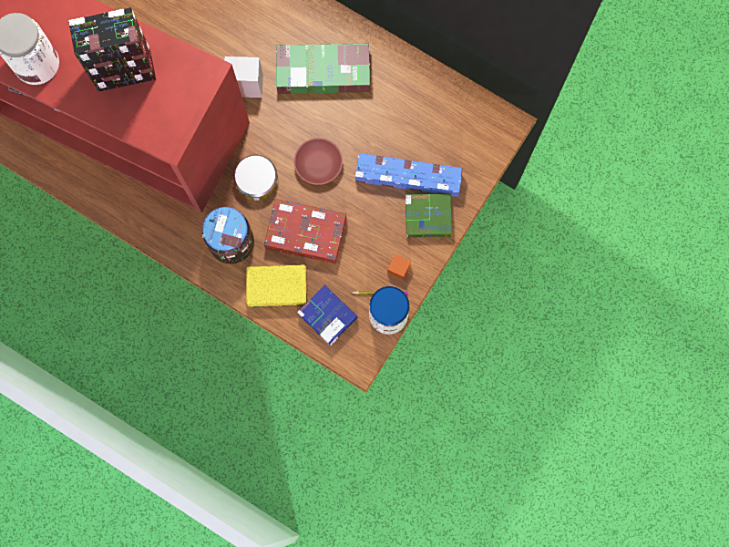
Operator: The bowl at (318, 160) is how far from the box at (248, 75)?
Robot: 21cm
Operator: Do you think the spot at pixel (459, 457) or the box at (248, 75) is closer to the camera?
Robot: the box at (248, 75)
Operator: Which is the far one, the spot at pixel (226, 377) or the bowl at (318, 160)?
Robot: the spot at pixel (226, 377)
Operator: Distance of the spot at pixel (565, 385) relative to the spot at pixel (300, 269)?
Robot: 97cm
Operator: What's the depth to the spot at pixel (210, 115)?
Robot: 209cm
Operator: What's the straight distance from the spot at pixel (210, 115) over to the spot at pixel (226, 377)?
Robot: 105cm
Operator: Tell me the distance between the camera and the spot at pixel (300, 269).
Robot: 229cm
